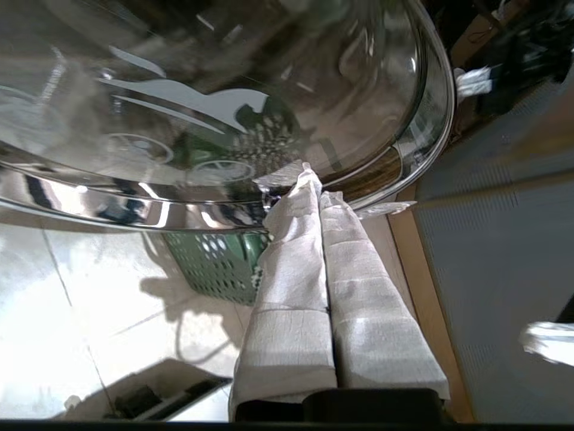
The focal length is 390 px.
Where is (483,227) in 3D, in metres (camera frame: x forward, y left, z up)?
(0.949, -0.472, -0.029)

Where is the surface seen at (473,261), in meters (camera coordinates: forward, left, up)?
(1.011, -0.478, -0.119)

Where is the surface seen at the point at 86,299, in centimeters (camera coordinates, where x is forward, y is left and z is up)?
(70.0, 36.5, -15.1)

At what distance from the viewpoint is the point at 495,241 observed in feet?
3.077

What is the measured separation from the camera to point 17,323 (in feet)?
2.074

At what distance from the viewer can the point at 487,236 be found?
0.951m

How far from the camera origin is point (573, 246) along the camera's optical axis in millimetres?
813

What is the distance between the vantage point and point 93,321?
27.61 inches

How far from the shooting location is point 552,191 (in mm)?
808

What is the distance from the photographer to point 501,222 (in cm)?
90.6

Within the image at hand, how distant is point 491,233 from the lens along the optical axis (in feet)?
3.072

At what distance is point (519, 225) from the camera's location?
2.875 ft
